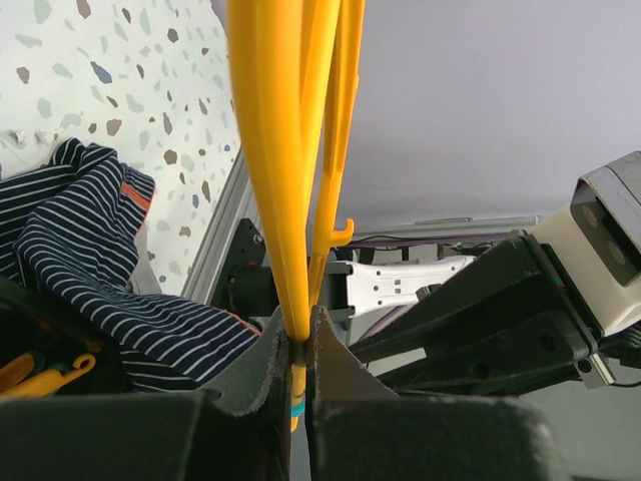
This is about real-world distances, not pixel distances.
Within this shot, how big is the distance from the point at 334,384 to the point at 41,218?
248 mm

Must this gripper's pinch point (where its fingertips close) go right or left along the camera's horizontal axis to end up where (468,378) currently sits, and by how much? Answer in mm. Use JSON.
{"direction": "right", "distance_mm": 75}

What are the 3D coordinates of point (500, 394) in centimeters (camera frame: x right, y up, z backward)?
(1.5, -1.3, -3.3)

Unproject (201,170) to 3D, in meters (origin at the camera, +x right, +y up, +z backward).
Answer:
(-0.148, 0.086, -0.461)

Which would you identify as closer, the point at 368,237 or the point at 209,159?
the point at 209,159

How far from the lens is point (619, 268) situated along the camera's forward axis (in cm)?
15.4

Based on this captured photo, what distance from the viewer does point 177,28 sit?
432 mm

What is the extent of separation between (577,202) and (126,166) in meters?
0.323

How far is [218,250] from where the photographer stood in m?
0.484

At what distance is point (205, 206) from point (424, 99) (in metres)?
0.350

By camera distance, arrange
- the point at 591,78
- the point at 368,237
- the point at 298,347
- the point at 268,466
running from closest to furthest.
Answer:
the point at 268,466 < the point at 298,347 < the point at 591,78 < the point at 368,237

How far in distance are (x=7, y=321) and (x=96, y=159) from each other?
0.124m

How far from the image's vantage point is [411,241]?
78.5 cm

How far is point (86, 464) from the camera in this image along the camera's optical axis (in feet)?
0.098

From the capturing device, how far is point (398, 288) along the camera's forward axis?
467 mm

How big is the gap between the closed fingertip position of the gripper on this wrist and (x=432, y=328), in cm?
7.9

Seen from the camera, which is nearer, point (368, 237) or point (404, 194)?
point (404, 194)

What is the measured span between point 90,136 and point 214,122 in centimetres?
19.3

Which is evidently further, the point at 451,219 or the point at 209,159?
the point at 451,219

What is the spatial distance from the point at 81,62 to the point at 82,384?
250 mm

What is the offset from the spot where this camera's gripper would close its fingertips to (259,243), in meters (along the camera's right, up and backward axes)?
(-0.089, 0.025, -0.417)

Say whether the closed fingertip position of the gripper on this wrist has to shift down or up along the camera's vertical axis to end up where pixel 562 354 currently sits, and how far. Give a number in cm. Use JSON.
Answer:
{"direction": "down", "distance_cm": 2.2}

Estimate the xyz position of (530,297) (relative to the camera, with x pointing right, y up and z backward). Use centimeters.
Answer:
(9.5, -2.5, -18.1)

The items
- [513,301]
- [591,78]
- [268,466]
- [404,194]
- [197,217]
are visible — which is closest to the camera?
[268,466]

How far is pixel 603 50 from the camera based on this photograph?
0.479 m

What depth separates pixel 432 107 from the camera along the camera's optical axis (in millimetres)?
582

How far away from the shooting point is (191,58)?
1.486 ft
